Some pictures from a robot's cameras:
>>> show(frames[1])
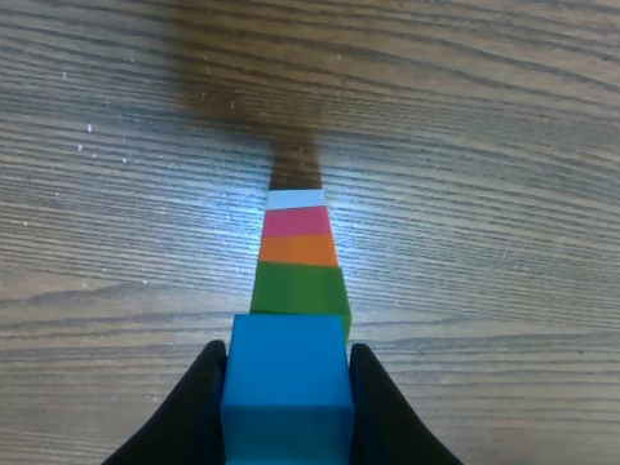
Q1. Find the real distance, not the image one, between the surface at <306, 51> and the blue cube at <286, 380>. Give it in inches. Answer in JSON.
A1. {"value_in": 5.6}

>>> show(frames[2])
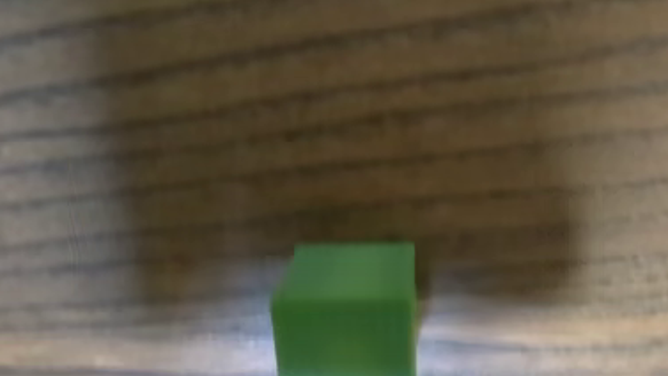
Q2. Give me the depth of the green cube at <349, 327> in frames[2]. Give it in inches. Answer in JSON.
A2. {"value_in": 4.2}

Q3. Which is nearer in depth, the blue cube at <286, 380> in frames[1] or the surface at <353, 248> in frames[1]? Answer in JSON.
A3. {"value": "blue cube at <286, 380> in frames[1]"}

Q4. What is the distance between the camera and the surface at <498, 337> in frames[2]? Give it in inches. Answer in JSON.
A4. {"value_in": 5.3}

